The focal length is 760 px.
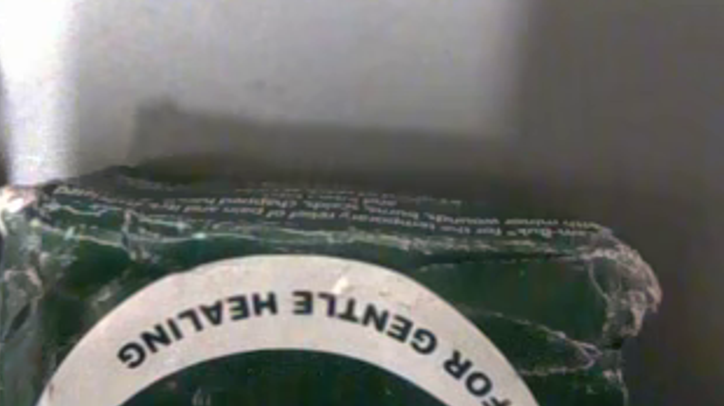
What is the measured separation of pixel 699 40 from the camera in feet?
0.306

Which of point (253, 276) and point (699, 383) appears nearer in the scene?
point (253, 276)

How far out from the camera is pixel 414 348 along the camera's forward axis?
69 millimetres

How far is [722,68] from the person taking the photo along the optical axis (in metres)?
0.093

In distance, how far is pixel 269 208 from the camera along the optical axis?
0.074 metres

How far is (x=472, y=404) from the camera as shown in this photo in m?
0.069

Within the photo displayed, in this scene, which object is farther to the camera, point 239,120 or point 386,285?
point 239,120

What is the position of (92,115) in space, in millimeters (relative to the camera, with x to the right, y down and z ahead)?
(-34, -11, 97)

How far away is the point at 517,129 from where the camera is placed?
0.095 metres

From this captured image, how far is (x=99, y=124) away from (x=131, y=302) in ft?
0.115

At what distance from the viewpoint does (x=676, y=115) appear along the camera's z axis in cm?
9.4

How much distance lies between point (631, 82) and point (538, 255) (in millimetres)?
36

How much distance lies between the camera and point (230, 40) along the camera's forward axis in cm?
9.6

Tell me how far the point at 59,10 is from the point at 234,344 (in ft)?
0.169

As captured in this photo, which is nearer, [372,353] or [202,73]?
[372,353]

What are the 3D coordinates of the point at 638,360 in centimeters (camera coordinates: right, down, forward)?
(3.5, 2.0, 9.6)

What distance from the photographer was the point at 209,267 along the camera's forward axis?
70mm

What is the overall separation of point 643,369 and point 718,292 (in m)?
0.014

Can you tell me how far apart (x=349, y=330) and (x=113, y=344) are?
0.022 metres

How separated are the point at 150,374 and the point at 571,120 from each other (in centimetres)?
5.8

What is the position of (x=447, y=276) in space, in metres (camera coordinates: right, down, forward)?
(0.008, 0.007, 0.069)
